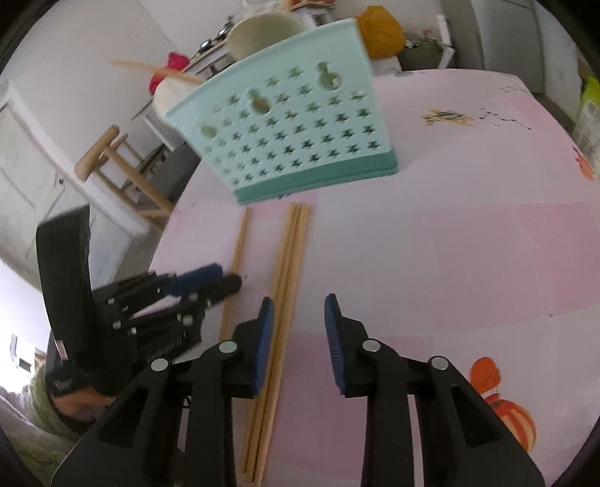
Please tell me whether the teal utensil holder at 293,138 or pixel 454,240 is farther from the camera.
That would be the teal utensil holder at 293,138.
For this image, determine the depth of the single wooden chopstick at 236,255. Use mm.
221 mm or so.
Find the distance between the wooden stool at 124,168 and the camera. Use mm.
It's 451 mm away.
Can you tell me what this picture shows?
Black grippers reach over a pale pink table where thin wooden sticks lie in front of a light teal basket with star-shaped holes.
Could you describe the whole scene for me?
A table with a pink and white patterned covering holds several thin wooden sticks and a pale teal basket with star-shaped holes. Black gripper jaws reach in from the bottom, and another black gripper is on the left beside one of the sticks. Behind the table there are a wooden chair, a whitish door and some blurry household items.
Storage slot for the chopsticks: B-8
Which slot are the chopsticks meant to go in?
B-8
The teal utensil holder at 293,138 to the single wooden chopstick at 236,255, how far, in mm?
Around 122 mm.
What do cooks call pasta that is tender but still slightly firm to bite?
Al dente
